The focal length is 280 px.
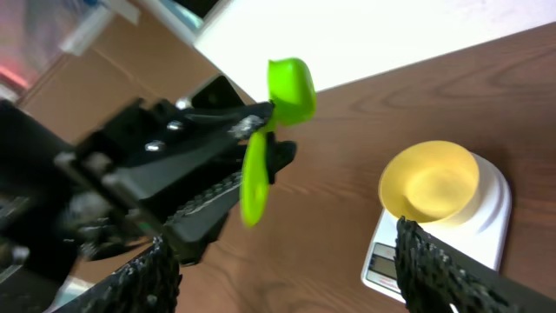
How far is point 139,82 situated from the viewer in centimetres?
91.4

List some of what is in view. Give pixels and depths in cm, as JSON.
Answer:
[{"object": "bowl", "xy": [430, 183], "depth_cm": 38.9}, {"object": "scale", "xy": [491, 213], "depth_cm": 32.2}]

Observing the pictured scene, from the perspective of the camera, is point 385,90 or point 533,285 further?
point 385,90

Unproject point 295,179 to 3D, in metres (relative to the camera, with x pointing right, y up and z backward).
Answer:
(0.051, -0.060, -0.701)

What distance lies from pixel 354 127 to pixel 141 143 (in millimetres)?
560

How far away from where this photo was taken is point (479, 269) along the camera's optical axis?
0.206 feet

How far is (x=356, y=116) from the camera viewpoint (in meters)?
0.672

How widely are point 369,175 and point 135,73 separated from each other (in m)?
0.793

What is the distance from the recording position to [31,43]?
771mm

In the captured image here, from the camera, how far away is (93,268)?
2.791 ft

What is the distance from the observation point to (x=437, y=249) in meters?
0.073

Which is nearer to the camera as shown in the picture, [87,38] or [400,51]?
[400,51]

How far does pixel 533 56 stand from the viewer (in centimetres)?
43.7

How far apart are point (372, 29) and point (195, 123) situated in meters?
0.574

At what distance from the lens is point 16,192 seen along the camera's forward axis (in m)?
0.176

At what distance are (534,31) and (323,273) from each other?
53.2 centimetres

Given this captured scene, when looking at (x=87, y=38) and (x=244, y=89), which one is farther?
(x=244, y=89)

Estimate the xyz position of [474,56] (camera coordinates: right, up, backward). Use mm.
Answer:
(372, 183, -520)
